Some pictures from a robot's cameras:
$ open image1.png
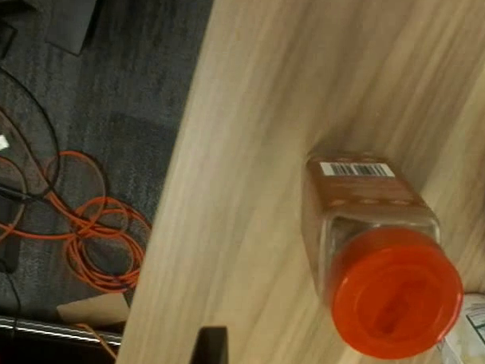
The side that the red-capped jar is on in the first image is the right.
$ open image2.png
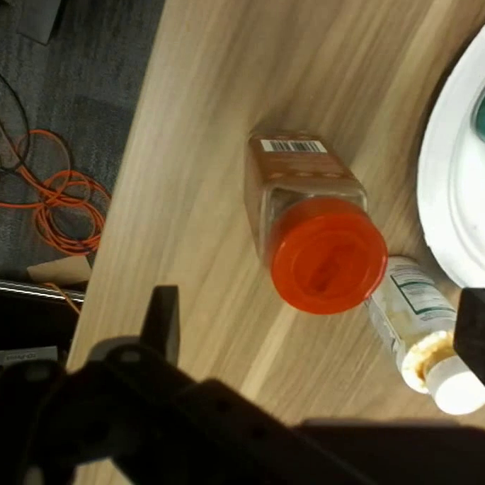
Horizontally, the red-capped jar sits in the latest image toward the right.
